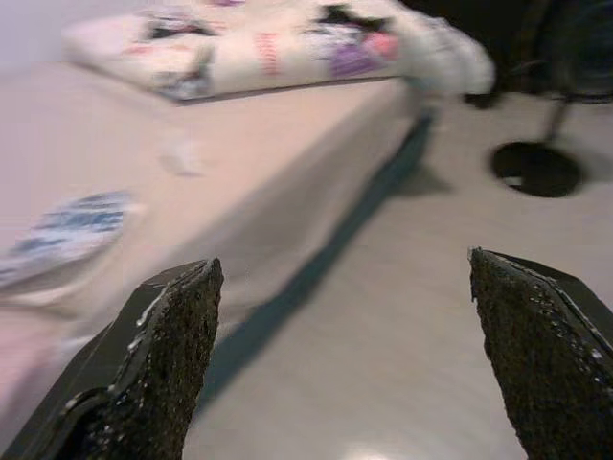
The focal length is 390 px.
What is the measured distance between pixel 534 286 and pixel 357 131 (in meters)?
0.803

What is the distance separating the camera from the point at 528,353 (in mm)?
77

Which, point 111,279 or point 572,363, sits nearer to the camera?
point 572,363

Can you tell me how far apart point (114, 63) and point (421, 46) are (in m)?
0.726

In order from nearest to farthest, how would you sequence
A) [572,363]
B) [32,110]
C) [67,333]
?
[572,363] → [67,333] → [32,110]

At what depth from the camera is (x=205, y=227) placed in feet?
1.986

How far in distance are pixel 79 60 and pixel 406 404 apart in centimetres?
114.9

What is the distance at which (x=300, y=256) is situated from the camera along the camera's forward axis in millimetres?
834

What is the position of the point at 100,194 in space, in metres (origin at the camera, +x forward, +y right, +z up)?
(0.647, -0.344, 0.058)

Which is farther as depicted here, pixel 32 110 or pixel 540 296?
pixel 32 110

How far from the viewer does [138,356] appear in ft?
0.205

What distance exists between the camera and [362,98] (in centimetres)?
86.7

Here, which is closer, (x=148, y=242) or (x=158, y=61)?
(x=148, y=242)

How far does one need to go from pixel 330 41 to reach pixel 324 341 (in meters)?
0.677

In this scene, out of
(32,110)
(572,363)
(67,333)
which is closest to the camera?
(572,363)

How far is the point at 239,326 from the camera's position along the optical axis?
0.822 meters

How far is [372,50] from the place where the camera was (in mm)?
878

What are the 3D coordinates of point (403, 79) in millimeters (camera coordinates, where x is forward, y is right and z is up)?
(953, 236, 368)

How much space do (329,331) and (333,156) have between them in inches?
15.91

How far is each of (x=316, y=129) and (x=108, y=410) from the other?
2.523ft

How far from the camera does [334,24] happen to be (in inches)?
35.46

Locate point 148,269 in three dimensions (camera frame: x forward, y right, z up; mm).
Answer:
(548, -222, -57)

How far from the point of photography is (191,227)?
0.600 metres
